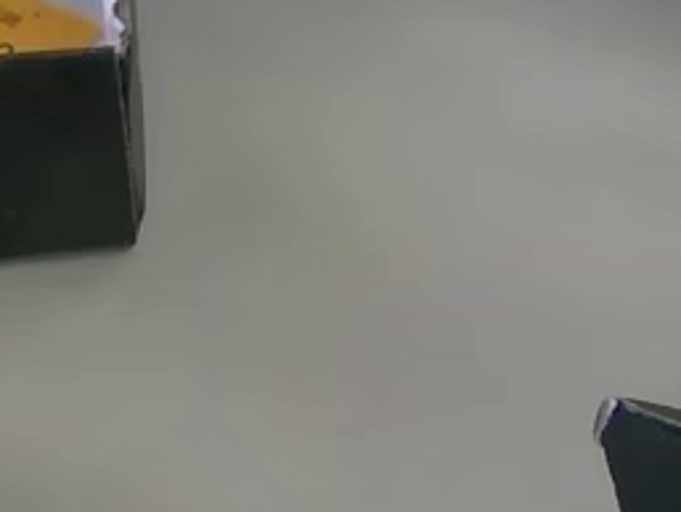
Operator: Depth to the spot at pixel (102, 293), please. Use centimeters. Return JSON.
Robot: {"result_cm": 24.6}
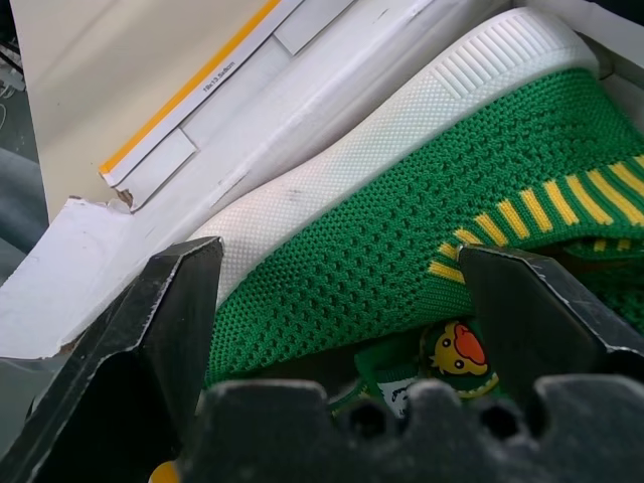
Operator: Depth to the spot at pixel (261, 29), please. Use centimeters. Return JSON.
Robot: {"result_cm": 20.8}
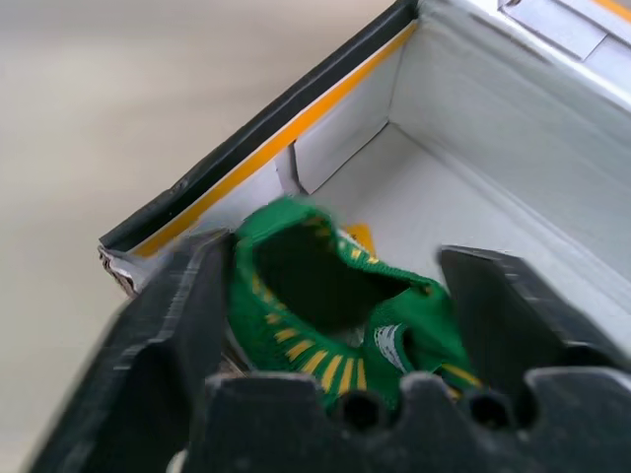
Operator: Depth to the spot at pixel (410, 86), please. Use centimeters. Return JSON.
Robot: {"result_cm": 16.1}
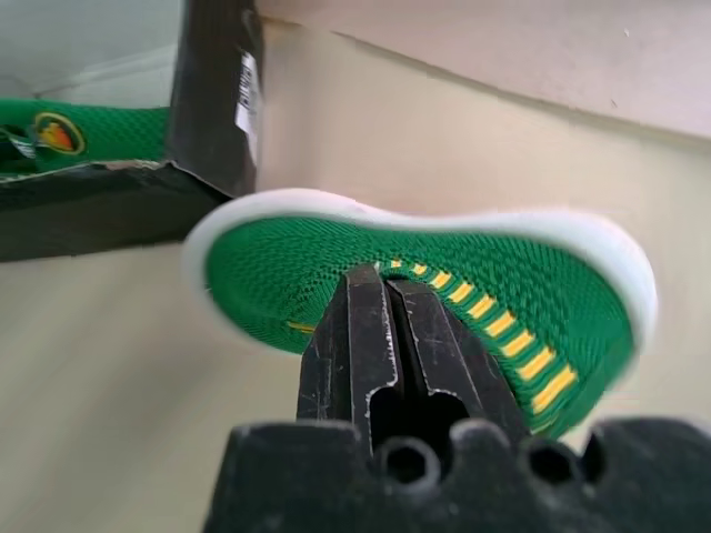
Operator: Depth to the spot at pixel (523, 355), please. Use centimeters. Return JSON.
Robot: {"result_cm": 9.1}
